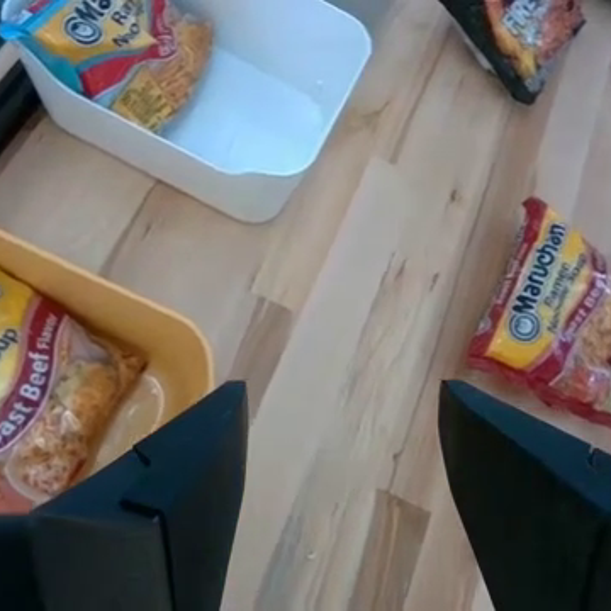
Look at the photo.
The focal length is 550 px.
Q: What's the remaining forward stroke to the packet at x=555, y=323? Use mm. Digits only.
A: 262
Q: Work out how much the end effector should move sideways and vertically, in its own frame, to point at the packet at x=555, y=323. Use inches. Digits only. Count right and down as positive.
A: 6.8, 3.3
